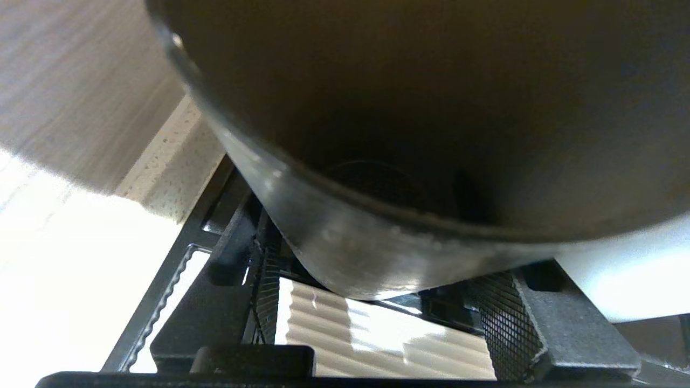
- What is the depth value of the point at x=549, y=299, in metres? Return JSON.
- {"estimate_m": 0.076}
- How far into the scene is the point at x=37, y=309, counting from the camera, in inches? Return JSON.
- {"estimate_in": 5.9}
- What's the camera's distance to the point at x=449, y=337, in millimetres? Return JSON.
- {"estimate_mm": 133}
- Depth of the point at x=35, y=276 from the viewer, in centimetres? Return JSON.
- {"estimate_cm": 14.5}
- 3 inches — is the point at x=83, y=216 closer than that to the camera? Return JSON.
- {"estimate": false}
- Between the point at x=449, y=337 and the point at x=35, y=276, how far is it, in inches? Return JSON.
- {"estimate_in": 6.6}
